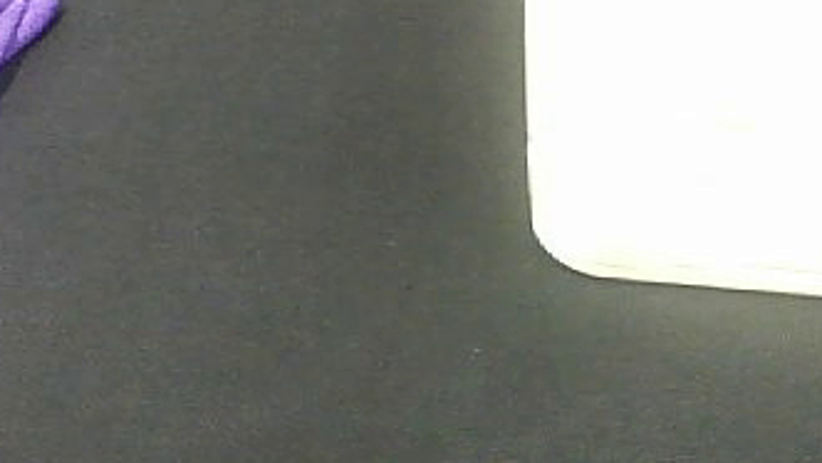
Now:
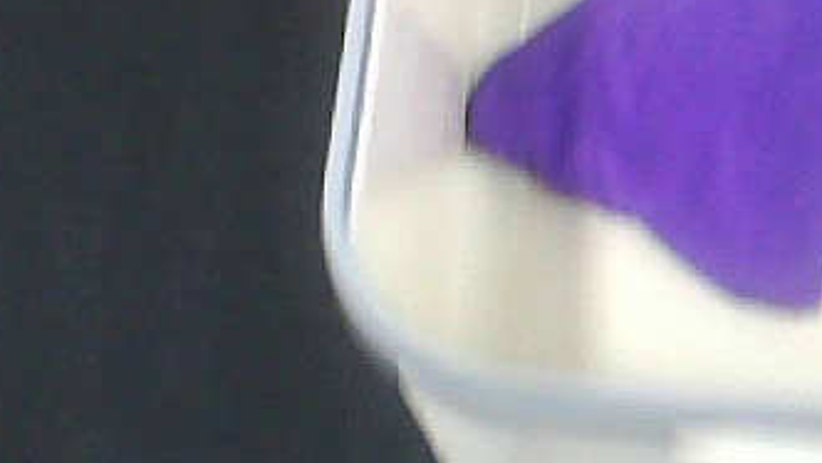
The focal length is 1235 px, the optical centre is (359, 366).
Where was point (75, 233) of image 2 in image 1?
[209, 106]
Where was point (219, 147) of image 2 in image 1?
[341, 55]
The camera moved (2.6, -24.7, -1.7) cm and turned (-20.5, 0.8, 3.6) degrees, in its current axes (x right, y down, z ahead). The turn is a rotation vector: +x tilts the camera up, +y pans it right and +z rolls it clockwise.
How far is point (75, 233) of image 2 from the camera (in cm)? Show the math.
Match in image 1: (209, 106)
Lens distortion: small
With the camera's turn undone = (209, 106) rotated by (20.5, -0.8, -3.6) degrees = (132, -405)
Disparity in y = -405 - 233 = -638 px
Pixels from centre = -405 - 366 = -771 px
Depth = (focal length · move down - pixels from centre · move ahead) / disparity = (1235 · (-24.7) - (-771) · (-1.7)) / (-638) = (-30504.5 - 1310.7) / (-638) = -31815.2 / (-638) = 49.9 cm
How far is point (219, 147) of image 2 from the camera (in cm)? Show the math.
Match in image 1: (341, 55)
Lens distortion: small
With the camera's turn undone = (341, 55) rotated by (20.5, -0.8, -3.6) degrees = (280, -484)
Disparity in y = -484 - 147 = -631 px
Pixels from centre = -484 - 366 = -850 px
Depth = (focal length · move down - pixels from centre · move ahead) / disparity = (1235 · (-24.7) - (-850) · (-1.7)) / (-631) = (-30504.5 - 1445) / (-631) = -31949.5 / (-631) = 50.6 cm
